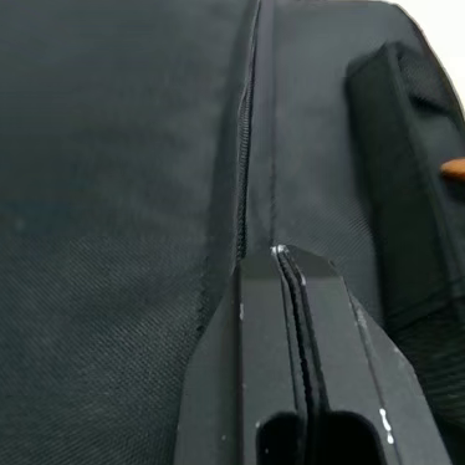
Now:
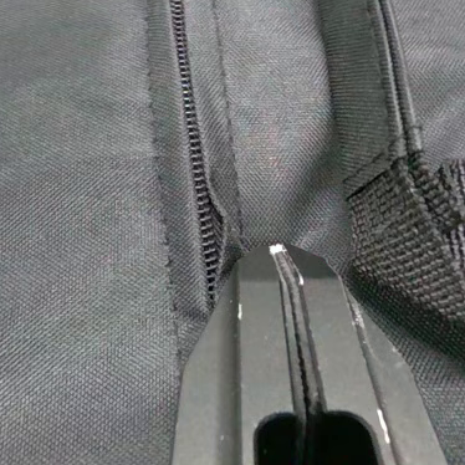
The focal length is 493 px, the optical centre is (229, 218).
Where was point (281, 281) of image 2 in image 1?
moved
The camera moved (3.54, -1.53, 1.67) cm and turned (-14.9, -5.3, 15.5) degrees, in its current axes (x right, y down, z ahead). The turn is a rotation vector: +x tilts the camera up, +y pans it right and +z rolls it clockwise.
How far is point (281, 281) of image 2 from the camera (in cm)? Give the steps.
Same point in image 1: it moved, so can't triangulate
Depth ≈ 7.5 cm
